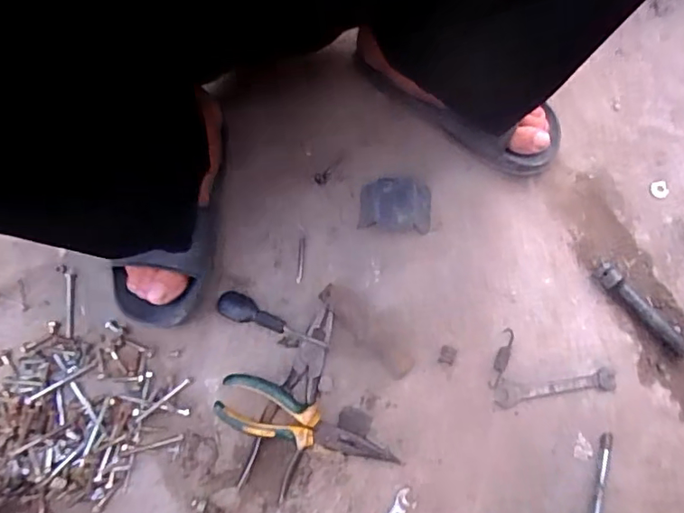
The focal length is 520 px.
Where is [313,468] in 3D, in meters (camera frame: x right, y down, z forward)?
(-0.029, 0.220, 0.543)

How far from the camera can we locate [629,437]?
0.533 meters

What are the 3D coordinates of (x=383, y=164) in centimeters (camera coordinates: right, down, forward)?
(5.1, -11.1, 62.6)

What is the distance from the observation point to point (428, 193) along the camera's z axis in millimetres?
612

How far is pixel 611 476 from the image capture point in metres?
0.524

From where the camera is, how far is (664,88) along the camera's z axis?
627mm

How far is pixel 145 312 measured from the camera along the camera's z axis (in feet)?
1.800

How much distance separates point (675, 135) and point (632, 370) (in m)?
0.290

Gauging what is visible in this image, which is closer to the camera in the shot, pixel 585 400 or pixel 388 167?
pixel 585 400

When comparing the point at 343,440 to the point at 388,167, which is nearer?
the point at 343,440

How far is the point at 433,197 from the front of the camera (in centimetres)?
61.3

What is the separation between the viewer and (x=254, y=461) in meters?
0.548

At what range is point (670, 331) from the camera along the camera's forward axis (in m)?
0.558

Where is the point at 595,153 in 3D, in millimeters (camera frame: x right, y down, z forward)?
(307, -124, 615)

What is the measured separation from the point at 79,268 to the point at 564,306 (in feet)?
1.816

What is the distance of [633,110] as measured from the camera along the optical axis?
0.620m

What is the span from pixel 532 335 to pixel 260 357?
0.988 ft

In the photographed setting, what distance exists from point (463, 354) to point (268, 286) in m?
0.229

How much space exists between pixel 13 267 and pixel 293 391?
1.173 feet

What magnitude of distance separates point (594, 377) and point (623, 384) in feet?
0.104
